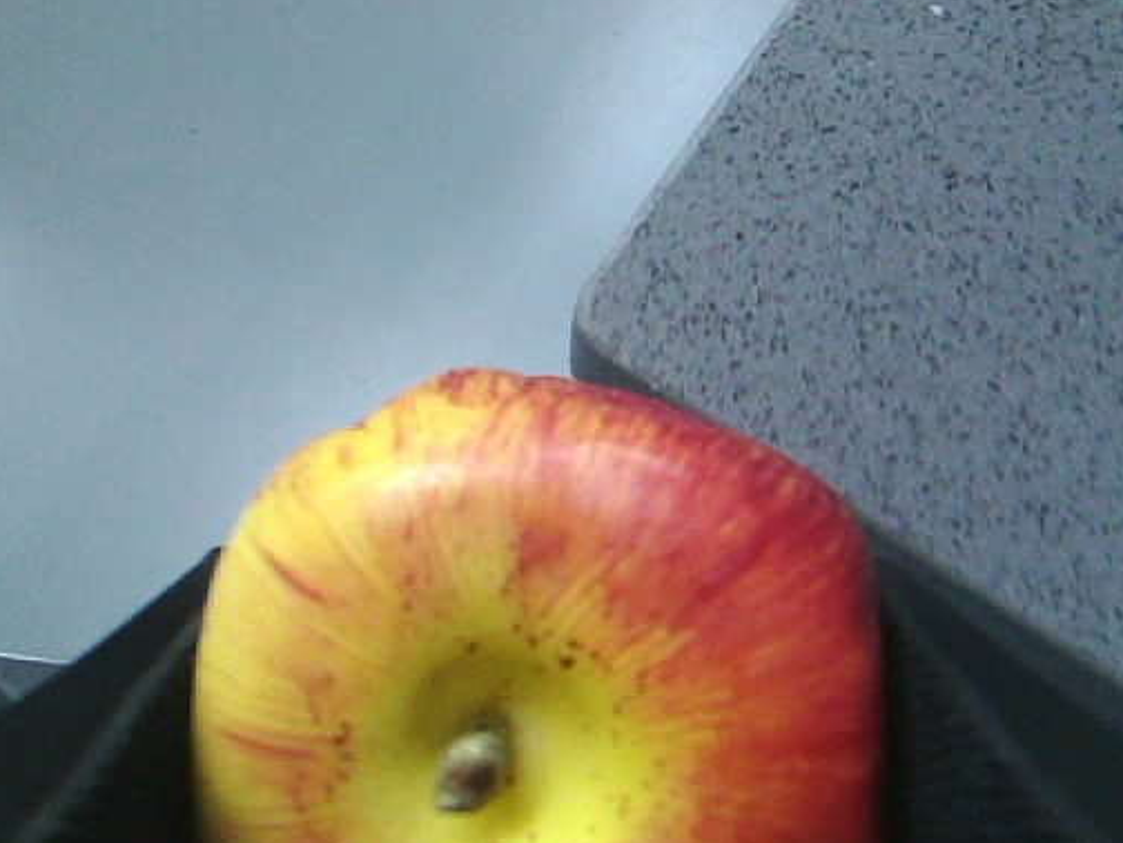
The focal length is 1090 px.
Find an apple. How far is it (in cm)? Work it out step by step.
Position in the image: (542, 650)
Edge pixels: (199, 648), (879, 648)
Apparent span = 879 − 199 = 680 px
Actual span ≈ 5.8 cm
Distance from the camera = focal length × actual span / apparent span = 1090 × 5.8 / 680 = 9.3 cm
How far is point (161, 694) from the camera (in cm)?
8.8
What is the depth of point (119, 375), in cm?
113.7
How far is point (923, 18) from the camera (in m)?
0.300
